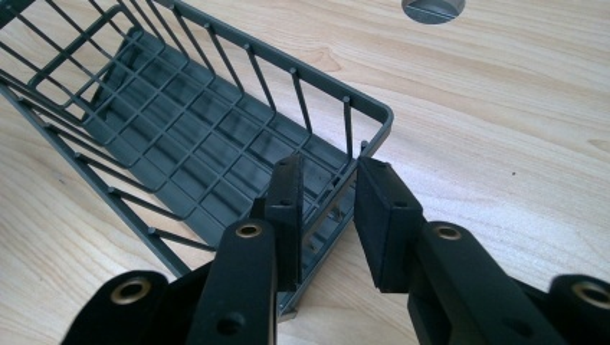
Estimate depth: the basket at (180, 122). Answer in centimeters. 23.8
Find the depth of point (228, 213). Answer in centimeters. 20.7
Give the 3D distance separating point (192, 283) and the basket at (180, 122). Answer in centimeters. 19.4
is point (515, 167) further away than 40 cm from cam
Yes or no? No
